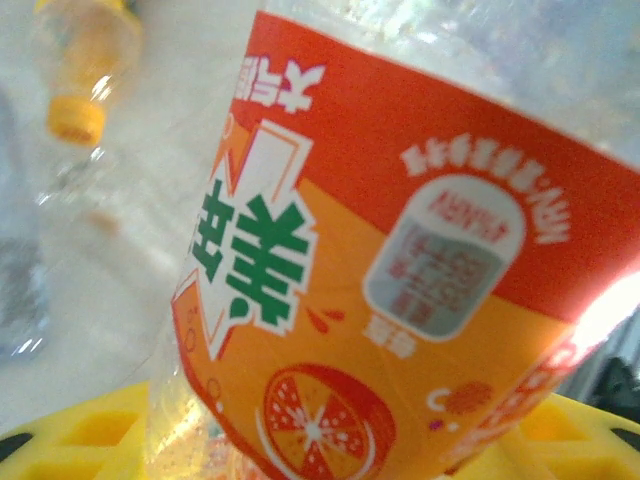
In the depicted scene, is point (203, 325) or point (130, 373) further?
point (130, 373)

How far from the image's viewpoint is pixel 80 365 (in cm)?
22.6

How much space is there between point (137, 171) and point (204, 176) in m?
0.048

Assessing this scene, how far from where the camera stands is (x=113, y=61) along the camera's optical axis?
0.264m

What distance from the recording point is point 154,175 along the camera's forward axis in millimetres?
286

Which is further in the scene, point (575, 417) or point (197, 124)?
point (197, 124)

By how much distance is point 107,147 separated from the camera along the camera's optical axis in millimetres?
278

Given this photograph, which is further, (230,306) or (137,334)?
(137,334)

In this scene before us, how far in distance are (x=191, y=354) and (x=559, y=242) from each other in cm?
5.4

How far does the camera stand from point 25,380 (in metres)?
0.213

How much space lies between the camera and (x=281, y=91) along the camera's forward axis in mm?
53

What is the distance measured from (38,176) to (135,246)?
0.244 feet

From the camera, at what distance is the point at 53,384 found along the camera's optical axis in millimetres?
217

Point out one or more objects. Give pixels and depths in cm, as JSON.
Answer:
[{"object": "yellow-capped bottle", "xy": [83, 62], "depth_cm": 25.5}]

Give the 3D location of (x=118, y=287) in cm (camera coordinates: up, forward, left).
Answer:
(-3.0, 25.0, 12.5)

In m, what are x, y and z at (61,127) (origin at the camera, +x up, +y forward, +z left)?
(0.068, 0.233, 0.152)

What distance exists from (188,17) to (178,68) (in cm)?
6.2

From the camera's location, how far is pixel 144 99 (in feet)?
0.997
